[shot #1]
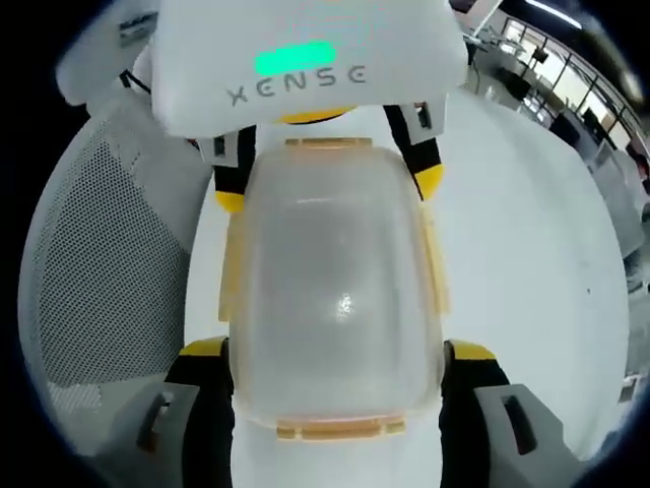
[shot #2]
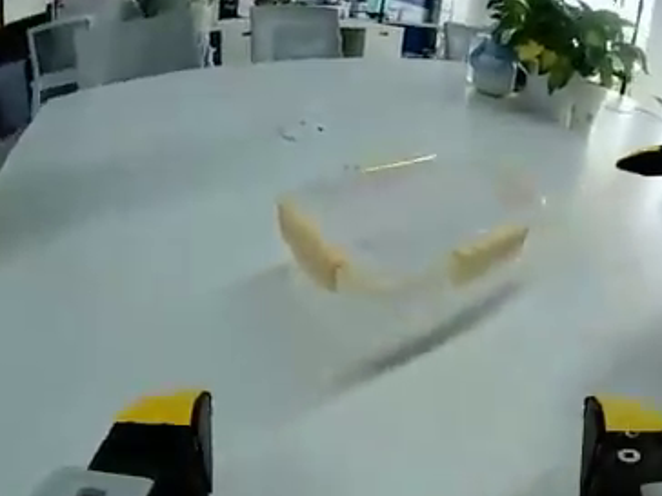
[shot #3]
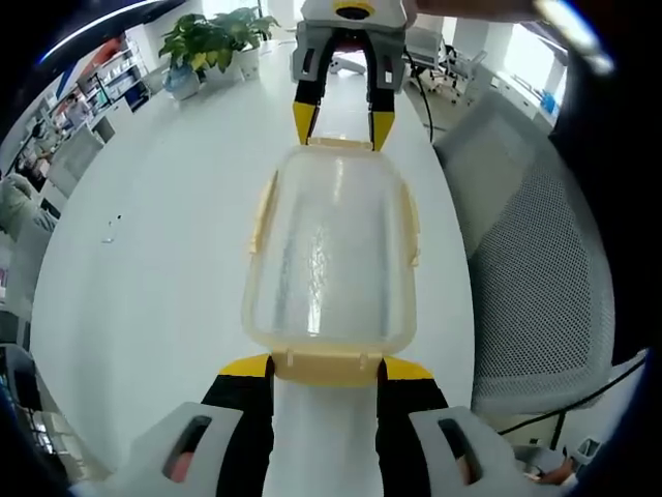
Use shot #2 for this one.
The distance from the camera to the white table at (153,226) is 33.5 cm.
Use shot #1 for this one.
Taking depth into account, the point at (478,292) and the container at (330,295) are 15.7 cm apart.
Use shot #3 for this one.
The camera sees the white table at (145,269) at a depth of 23.6 cm.
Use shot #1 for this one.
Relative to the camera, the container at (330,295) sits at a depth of 11.0 cm.
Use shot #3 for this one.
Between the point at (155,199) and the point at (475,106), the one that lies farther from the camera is the point at (155,199).
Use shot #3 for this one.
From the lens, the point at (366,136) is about 34.1 cm away.
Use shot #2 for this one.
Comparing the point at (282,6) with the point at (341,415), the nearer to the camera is the point at (341,415).
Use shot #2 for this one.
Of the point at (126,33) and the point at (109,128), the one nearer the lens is the point at (109,128).
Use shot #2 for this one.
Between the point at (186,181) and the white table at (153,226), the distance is 9.1 cm.
